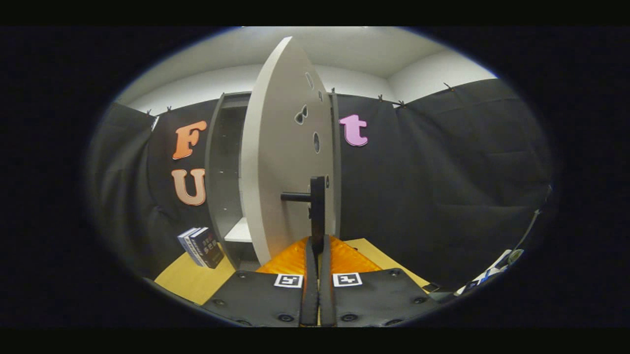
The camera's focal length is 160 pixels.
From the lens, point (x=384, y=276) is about 6.3 cm away.
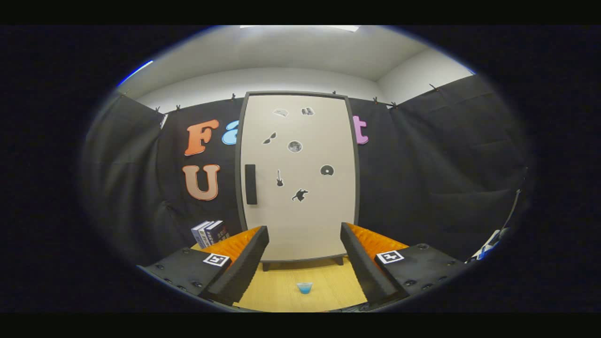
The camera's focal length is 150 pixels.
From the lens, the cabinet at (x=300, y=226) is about 46.5 cm away.
